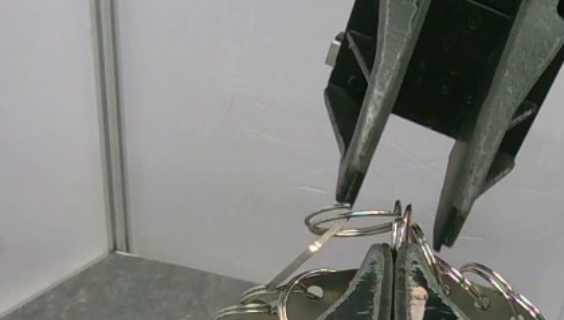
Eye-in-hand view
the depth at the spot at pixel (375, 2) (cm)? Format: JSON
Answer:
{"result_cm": 20.6}
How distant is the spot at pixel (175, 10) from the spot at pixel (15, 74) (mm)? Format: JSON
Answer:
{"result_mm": 240}
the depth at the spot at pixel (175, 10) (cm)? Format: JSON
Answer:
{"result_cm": 95.9}
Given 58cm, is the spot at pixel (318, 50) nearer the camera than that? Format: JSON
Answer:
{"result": false}
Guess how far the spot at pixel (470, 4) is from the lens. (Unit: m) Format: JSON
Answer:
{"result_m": 0.196}
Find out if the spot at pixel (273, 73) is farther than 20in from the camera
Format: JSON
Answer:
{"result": true}
